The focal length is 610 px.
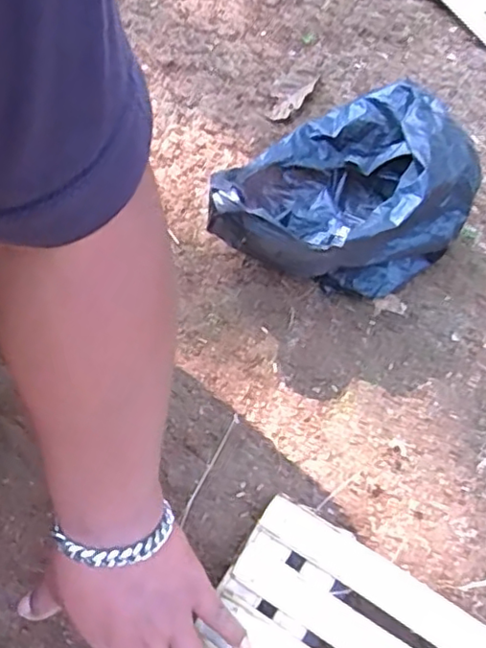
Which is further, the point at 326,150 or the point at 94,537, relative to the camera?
the point at 326,150

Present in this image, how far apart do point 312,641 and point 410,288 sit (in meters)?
0.32

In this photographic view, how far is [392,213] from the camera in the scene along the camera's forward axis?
1.632 feet

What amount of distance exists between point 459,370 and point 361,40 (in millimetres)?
379

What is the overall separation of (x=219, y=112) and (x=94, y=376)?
1.498ft

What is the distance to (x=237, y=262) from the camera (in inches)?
22.94

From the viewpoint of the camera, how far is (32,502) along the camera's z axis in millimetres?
483

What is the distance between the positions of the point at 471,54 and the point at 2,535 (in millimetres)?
671

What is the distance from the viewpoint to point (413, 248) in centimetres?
55.7

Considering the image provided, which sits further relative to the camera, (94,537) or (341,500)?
(341,500)

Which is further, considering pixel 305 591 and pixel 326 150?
pixel 326 150

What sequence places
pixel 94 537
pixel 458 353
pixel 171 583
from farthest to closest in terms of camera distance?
pixel 458 353 > pixel 171 583 > pixel 94 537

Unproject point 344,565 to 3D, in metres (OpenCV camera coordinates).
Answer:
(0.073, 0.181, 0.466)

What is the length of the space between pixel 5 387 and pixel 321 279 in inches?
11.85

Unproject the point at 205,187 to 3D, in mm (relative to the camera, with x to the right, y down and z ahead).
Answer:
(-40, -135, 612)

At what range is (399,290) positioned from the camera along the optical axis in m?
0.59

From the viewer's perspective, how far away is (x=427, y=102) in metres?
0.54

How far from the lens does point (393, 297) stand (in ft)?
1.93

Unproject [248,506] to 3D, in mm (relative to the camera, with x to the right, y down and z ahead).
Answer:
(2, 150, 502)

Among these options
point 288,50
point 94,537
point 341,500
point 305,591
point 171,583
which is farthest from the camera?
point 288,50

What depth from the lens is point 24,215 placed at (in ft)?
0.67

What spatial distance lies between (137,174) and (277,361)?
0.35m

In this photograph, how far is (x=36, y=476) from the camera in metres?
0.49
